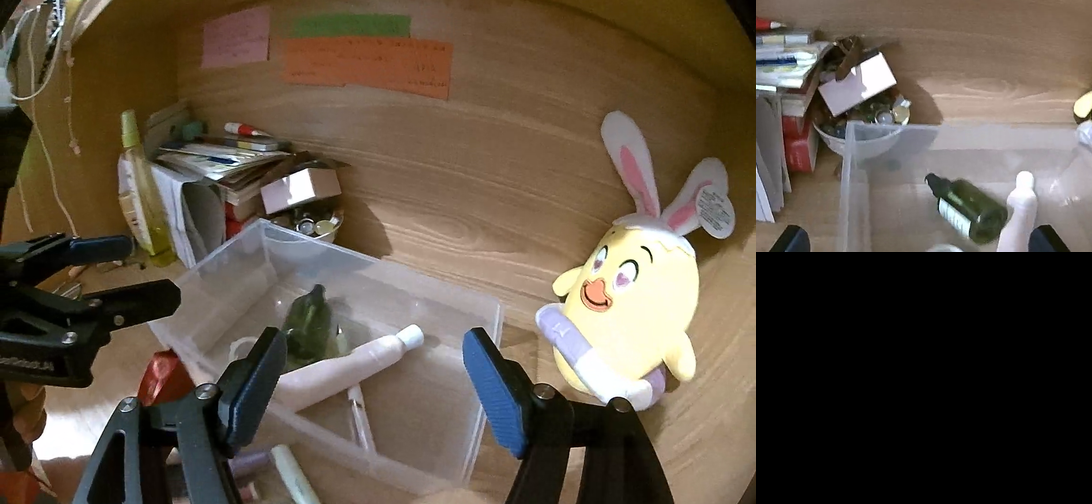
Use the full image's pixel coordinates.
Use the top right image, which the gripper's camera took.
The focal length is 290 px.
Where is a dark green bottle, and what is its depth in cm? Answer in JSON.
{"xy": [970, 209], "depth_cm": 23.3}
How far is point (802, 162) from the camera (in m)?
0.281
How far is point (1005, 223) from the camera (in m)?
0.242
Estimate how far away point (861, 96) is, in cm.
28.0
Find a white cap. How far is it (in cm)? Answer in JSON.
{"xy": [1016, 226], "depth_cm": 25.0}
